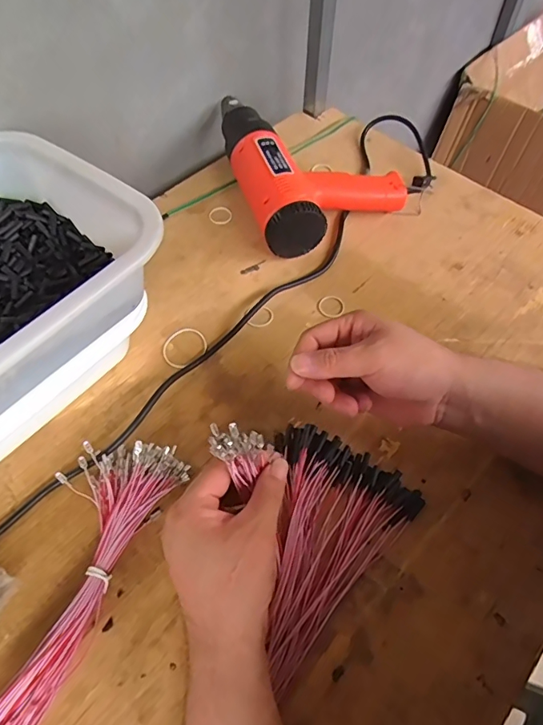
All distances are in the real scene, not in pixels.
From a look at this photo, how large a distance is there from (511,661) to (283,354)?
0.311 metres

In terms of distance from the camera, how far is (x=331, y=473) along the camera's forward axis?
0.405m

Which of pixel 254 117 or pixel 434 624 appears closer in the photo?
pixel 434 624

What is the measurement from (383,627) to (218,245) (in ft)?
1.405

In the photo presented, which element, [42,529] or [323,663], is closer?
[323,663]

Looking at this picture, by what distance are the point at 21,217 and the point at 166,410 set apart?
219mm

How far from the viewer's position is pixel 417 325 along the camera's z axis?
1.618 feet

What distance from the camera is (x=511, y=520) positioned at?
390 millimetres

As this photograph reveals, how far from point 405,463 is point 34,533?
0.326m

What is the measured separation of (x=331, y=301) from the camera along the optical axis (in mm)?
512

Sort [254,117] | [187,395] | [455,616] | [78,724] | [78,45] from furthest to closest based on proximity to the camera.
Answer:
1. [254,117]
2. [78,45]
3. [187,395]
4. [455,616]
5. [78,724]

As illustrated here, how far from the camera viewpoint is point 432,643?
13.62 inches

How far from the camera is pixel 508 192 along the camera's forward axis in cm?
135.4

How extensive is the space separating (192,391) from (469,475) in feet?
0.870

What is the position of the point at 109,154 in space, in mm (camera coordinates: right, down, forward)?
(-208, -267, 594)

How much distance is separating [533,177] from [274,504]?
1333 millimetres

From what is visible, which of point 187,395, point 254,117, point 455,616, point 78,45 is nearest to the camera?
point 455,616

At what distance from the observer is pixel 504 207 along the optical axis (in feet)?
1.953

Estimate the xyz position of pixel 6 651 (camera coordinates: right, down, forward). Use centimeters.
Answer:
(-19.7, 21.4, 34.3)

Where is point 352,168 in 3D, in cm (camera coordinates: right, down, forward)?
(11.4, -27.2, 65.0)

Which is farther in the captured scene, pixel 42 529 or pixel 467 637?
pixel 42 529

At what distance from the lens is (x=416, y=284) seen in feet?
1.734

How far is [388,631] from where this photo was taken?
0.350 metres
